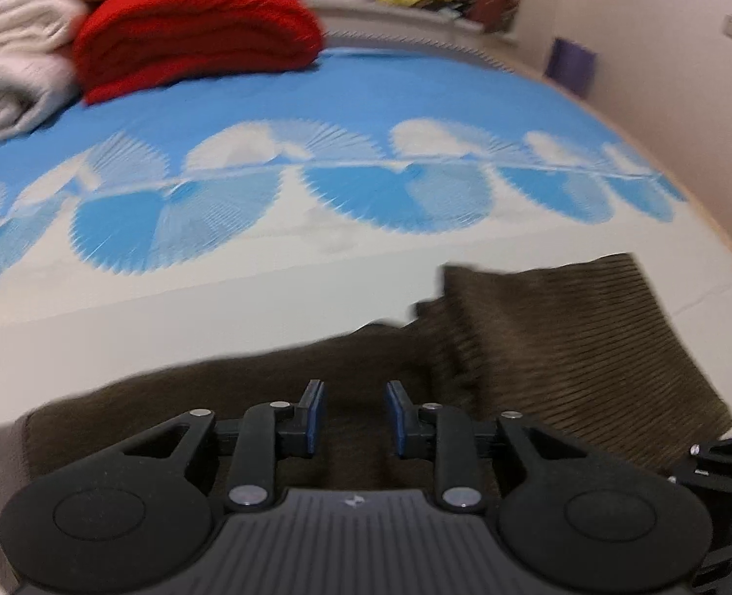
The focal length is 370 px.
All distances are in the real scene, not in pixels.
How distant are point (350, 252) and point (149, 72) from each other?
0.66m

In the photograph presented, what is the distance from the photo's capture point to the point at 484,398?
0.677ft

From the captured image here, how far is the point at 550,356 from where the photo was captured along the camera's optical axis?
236mm

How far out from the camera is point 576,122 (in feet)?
2.69

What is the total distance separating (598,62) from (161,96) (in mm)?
1573

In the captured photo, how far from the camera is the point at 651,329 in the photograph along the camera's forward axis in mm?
277

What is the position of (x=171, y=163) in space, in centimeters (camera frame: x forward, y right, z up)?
(41.4, -25.9, 18.0)

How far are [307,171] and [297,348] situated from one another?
0.928 ft

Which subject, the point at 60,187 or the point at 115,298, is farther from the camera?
the point at 60,187

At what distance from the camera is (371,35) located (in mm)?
1082

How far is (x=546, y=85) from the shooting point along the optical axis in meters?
1.00

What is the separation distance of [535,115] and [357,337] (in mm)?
857

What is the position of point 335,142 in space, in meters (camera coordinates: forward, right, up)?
(0.496, -0.044, 0.226)

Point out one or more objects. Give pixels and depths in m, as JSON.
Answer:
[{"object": "bed sheet", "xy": [269, 278], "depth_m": 0.314}, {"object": "folded red blanket", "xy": [196, 42], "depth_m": 0.557}]

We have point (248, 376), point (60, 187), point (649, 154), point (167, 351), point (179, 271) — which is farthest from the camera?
point (649, 154)

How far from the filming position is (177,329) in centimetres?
26.4

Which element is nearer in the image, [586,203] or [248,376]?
[248,376]

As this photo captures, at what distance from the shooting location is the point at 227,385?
0.21 metres
